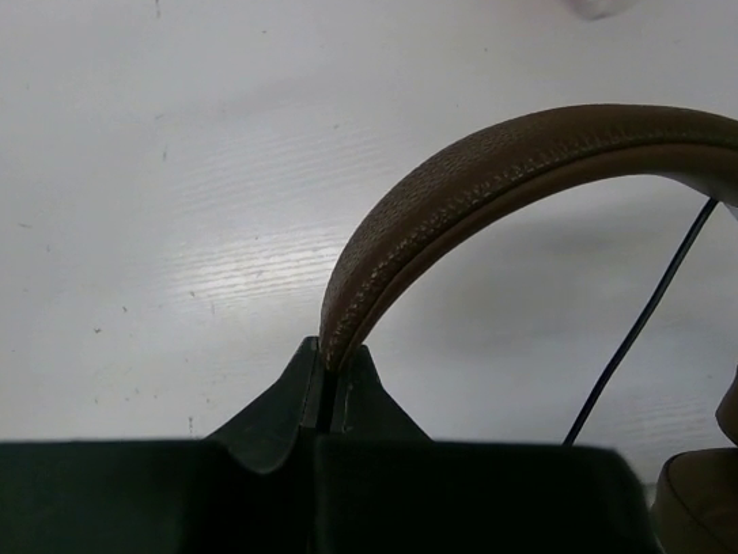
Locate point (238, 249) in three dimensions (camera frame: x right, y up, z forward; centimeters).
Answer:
(-8.8, 1.9, 35.8)

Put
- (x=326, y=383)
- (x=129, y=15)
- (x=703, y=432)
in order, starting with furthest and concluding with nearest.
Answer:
(x=129, y=15) → (x=703, y=432) → (x=326, y=383)

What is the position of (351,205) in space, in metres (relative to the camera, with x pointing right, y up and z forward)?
(-0.012, 0.046, 0.349)

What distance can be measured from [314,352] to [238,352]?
0.245 metres

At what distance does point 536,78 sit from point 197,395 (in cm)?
30.3

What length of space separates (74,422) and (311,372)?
33.6 cm

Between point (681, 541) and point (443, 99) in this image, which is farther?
point (443, 99)

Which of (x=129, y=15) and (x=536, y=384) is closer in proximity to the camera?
(x=536, y=384)

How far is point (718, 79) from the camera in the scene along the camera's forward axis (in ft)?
1.069

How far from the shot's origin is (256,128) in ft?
1.168

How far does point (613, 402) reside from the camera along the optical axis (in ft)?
1.091

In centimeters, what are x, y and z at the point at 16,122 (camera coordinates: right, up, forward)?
(-25.1, 11.0, 37.4)

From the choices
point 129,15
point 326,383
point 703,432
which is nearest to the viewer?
point 326,383

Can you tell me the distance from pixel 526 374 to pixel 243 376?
18.5 centimetres

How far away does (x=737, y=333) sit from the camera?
32.5 centimetres

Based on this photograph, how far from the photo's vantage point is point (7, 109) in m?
0.375

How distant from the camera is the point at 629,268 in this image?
331mm

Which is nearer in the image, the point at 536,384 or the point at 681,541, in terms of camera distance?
the point at 681,541

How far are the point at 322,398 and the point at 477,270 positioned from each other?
10.09 inches

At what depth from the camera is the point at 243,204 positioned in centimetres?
35.7

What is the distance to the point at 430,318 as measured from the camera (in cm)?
34.4

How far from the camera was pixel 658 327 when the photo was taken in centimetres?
32.9

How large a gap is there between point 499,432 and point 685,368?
120mm
